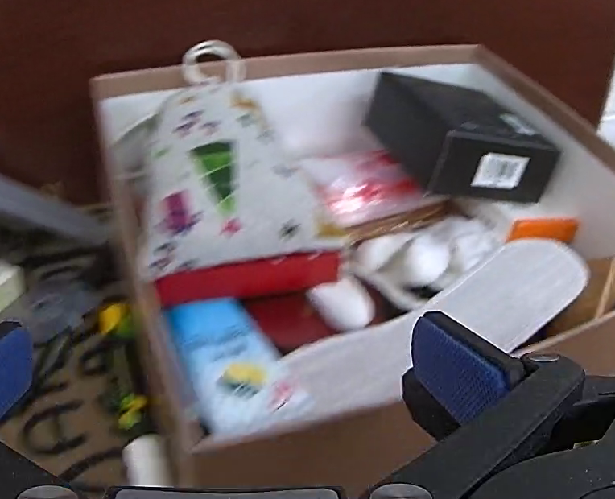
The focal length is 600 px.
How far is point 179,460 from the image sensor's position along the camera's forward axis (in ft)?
0.70

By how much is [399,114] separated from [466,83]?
0.333 ft

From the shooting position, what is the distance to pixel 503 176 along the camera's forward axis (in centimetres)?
36.8

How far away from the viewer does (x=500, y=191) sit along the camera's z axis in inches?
14.73

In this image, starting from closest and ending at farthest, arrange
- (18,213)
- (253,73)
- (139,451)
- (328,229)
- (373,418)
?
1. (373,418)
2. (139,451)
3. (328,229)
4. (18,213)
5. (253,73)

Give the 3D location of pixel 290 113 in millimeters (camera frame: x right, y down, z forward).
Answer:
(-11, -95, 415)

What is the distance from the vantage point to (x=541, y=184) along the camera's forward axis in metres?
0.38

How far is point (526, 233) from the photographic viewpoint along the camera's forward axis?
37.1cm

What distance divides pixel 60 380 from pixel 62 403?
0.64 inches

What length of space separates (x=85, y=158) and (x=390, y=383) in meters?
0.25

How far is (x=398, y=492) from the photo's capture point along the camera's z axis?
6.9 cm

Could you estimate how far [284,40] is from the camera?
0.40 meters

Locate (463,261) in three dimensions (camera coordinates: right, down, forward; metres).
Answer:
(0.090, 0.008, 0.342)

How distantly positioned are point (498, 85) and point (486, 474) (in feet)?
1.35

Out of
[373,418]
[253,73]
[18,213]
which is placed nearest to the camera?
[373,418]

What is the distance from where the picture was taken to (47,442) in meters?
0.28

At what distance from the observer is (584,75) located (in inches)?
20.84

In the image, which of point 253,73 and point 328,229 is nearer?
point 328,229

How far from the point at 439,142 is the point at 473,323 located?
110 mm

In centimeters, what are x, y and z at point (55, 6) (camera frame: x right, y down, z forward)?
(-15.1, -14.6, 32.0)

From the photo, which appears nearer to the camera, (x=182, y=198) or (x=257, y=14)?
(x=182, y=198)

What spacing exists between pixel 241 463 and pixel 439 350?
0.10 metres

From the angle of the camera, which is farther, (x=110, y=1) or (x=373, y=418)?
(x=110, y=1)
